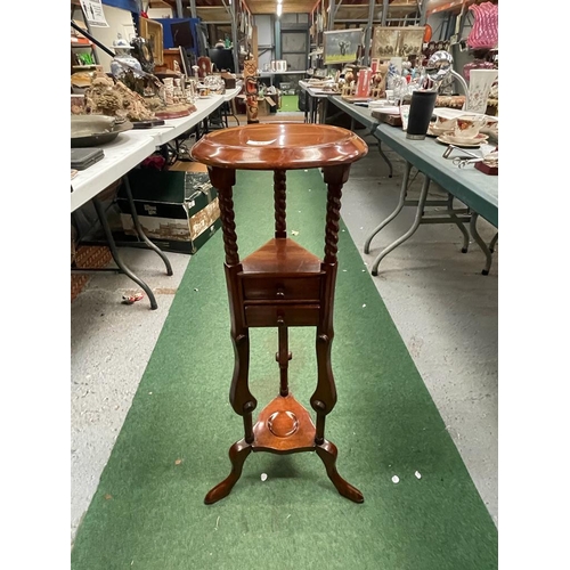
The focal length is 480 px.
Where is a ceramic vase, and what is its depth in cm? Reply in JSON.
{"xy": [480, 89], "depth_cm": 173.6}
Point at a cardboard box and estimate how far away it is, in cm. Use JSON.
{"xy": [172, 208], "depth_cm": 208.9}
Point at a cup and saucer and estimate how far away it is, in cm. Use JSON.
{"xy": [466, 132], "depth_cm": 149.4}
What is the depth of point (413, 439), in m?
1.30
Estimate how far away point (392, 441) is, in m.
1.30
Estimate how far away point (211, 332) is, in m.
1.67
